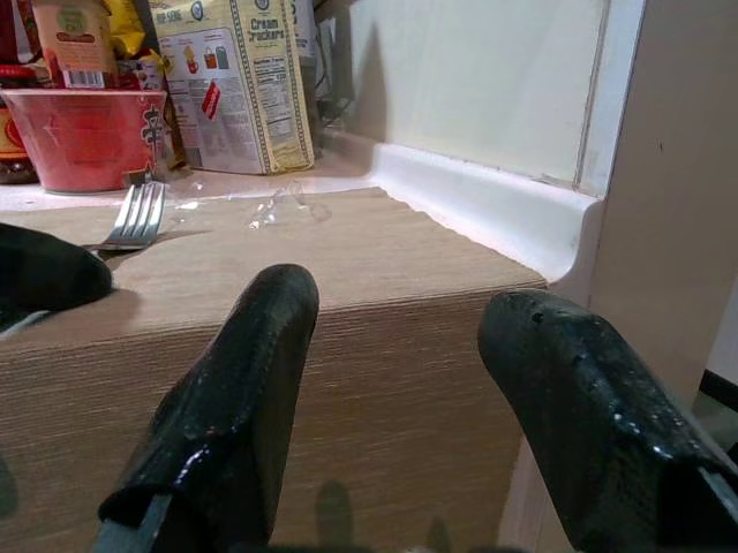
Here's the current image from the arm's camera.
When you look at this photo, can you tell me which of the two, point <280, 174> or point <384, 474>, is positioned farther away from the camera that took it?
point <280, 174>
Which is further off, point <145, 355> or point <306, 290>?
point <145, 355>
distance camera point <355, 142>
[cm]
~56 centimetres
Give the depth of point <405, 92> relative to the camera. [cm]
~42 centimetres
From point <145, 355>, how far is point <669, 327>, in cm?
~25 centimetres
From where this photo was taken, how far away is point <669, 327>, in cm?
~25 centimetres
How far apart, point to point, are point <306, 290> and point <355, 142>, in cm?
~49 centimetres
